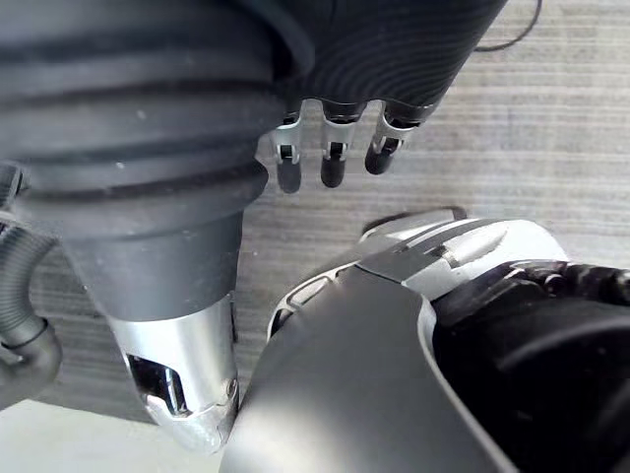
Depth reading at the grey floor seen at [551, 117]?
around 19.8 inches

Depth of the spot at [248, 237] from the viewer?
around 24.4 inches

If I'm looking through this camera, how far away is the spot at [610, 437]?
around 2.2 inches

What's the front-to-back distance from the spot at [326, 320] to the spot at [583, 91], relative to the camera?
around 16.1 inches

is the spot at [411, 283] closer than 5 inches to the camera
yes

